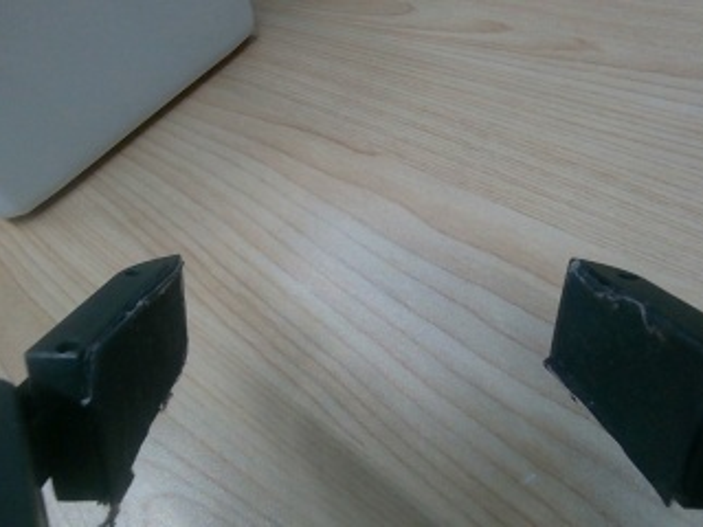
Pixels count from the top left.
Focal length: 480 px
The box at (56, 99) appears at a camera distance of seventeen centimetres.
The surface at (121, 207) appears at a camera distance of eighteen centimetres.
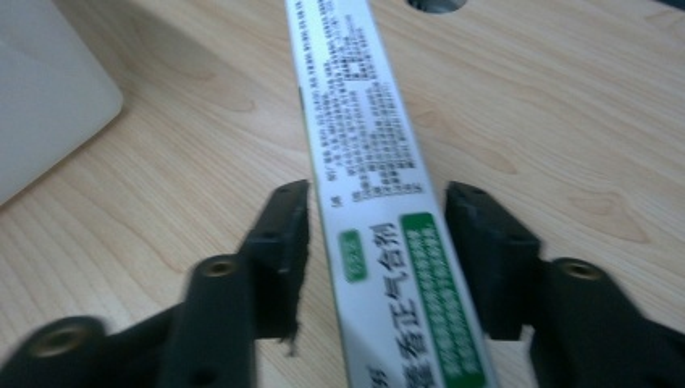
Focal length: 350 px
The narrow box at (380, 201) appears at a camera distance of ten centimetres.
The surface at (44, 317) appears at a camera distance of sixteen centimetres.
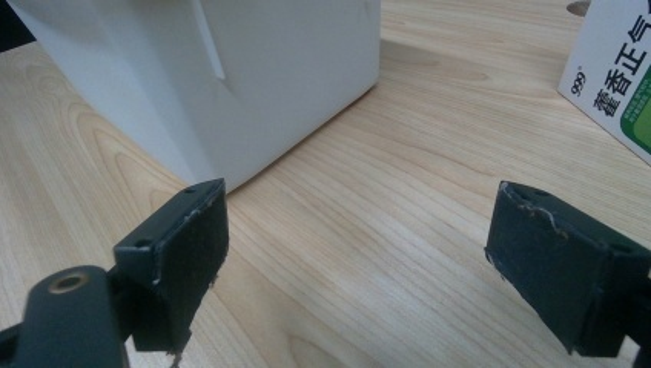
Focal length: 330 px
The surface at (247, 313) appears at a camera distance of fourteen centimetres.
The box wall at (254, 69) appears at a camera distance of sixteen centimetres.
